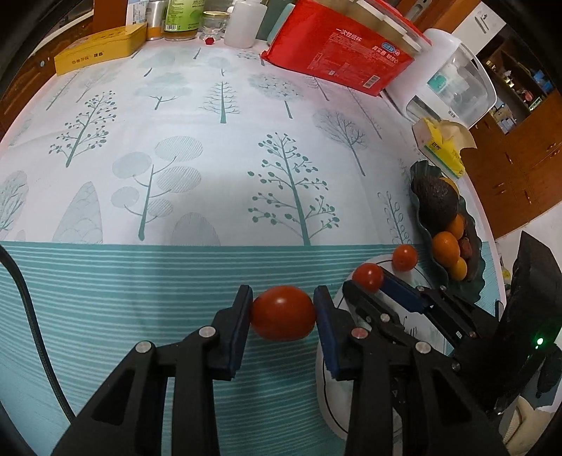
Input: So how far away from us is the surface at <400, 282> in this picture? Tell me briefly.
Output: Depth: 15.4 cm.
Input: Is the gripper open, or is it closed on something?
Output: Closed on a tomato
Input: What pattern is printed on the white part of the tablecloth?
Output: It has a pattern of simple grey trees, some bare and some with leaves.
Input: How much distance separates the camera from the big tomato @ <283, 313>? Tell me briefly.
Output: 10.4 cm from the camera.
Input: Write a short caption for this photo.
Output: A robot gripper holds a tomato over a kitchen table with a patterned cloth.
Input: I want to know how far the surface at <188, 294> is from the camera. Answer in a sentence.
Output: The depth is 12.5 cm.
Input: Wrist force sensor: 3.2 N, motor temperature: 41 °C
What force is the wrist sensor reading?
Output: The wrist force sensor reads 3.2 N.
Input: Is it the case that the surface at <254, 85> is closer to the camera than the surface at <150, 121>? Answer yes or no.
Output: No
